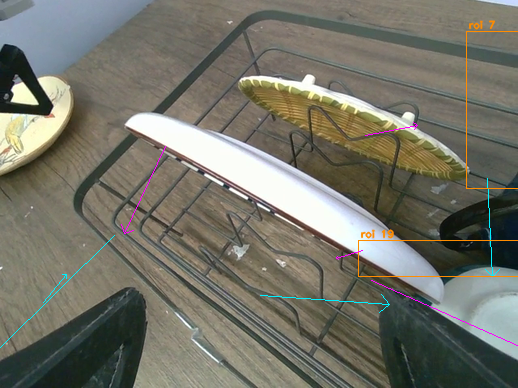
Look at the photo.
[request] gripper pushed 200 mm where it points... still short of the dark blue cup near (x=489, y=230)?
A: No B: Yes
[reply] A
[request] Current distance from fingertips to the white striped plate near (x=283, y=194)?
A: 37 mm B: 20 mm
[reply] A
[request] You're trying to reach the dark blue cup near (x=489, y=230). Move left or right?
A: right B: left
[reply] A
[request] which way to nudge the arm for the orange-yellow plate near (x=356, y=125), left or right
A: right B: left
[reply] A
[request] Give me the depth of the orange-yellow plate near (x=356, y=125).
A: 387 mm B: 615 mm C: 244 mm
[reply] C
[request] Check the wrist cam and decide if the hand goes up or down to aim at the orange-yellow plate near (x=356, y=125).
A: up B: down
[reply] A
